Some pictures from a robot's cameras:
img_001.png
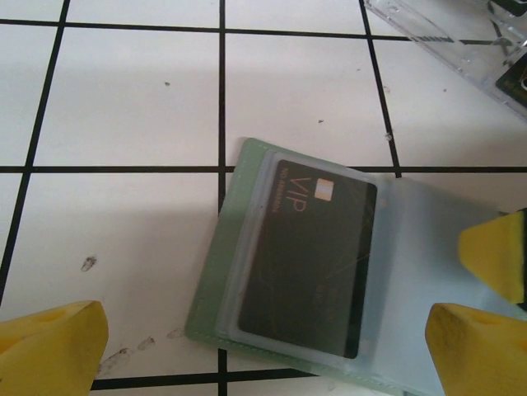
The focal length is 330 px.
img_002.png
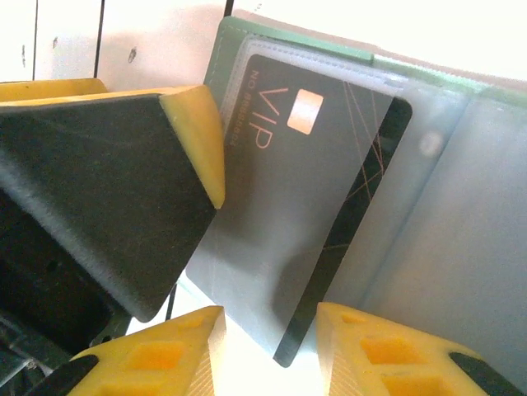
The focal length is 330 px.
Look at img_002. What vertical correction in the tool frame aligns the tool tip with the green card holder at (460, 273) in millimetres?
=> Seen from the wrist camera, the green card holder at (460, 273) sits off the gripper axis vertically, at 24mm up.
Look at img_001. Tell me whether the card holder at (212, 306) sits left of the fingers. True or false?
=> true
